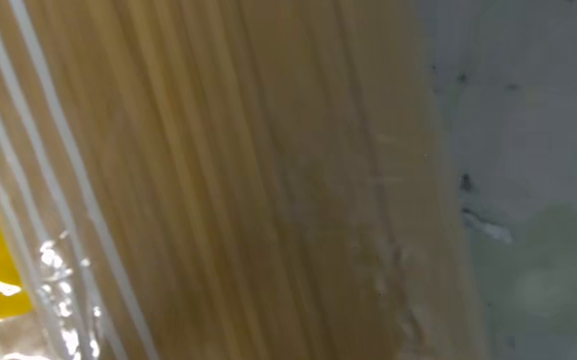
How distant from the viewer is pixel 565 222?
0.343 ft

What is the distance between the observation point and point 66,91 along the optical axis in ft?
0.26

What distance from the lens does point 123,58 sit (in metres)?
0.08

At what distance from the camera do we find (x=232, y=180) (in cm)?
8.3

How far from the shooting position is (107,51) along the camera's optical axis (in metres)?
0.08

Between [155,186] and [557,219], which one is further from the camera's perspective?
[557,219]

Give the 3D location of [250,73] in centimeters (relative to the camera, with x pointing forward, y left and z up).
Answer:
(8.2, 0.7, 1.6)

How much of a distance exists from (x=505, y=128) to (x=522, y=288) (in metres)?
0.03

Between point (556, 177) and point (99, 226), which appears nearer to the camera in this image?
point (99, 226)

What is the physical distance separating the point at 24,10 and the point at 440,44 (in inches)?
2.99

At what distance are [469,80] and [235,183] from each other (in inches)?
1.97

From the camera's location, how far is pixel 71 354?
0.09 m

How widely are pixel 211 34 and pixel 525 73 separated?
60mm

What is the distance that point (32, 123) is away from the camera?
0.260 ft

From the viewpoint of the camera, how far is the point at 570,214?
104 millimetres

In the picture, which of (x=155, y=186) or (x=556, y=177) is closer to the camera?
(x=155, y=186)

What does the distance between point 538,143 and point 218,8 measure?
0.07m

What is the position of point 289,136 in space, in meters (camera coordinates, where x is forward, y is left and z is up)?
(0.084, 0.001, 0.007)

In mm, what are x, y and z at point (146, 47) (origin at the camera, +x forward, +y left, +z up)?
(78, 24, 20)

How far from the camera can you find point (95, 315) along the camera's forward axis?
85 millimetres
